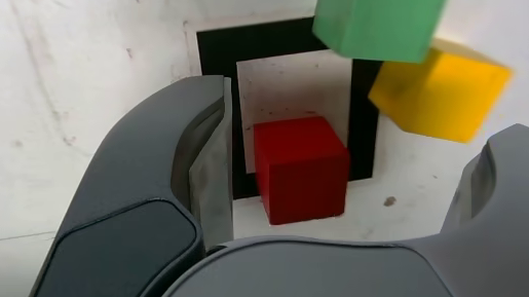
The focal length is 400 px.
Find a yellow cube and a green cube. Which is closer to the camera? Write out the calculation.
Yellow cube: at (440, 91), depth: about 16.9 cm
Green cube: at (382, 3), depth: about 14.8 cm
Compare the depths: 14.8 < 16.9
Closer to the camera: green cube
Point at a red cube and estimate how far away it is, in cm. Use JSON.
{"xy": [301, 168], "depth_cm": 18.7}
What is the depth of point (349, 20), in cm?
15.1
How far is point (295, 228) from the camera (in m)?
0.258
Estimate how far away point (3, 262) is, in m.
0.250
